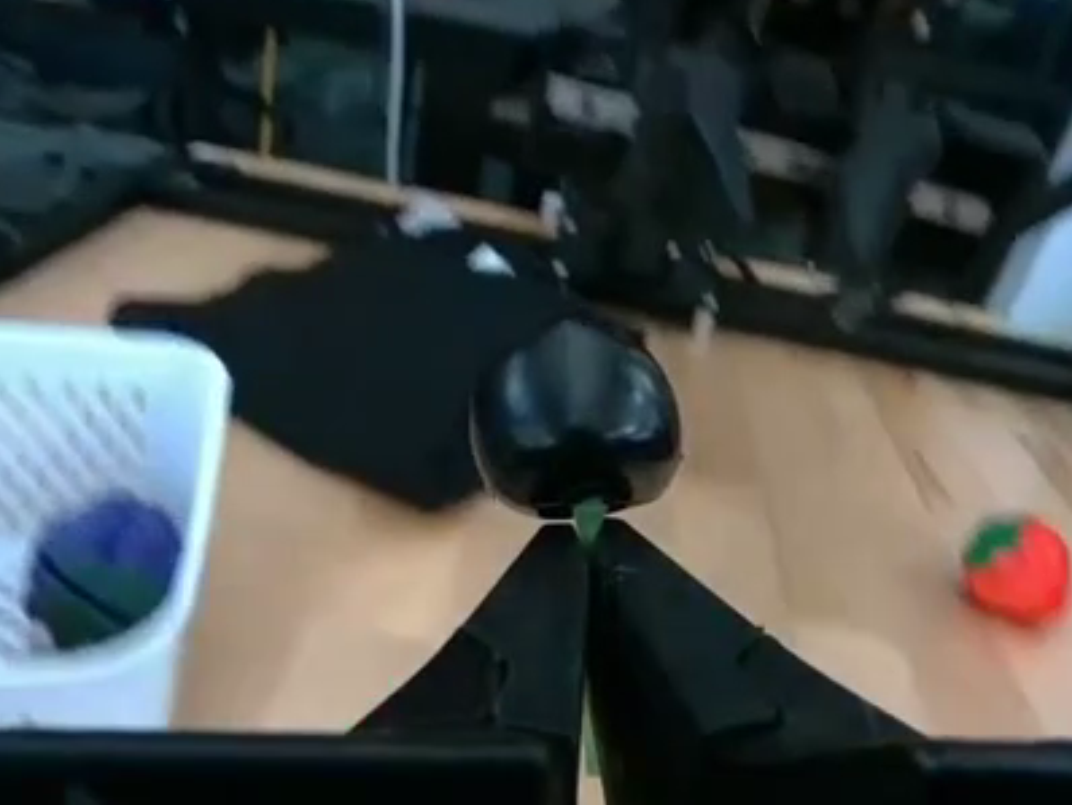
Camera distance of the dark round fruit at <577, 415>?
10.7 cm
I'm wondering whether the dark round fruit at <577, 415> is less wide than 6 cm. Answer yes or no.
yes
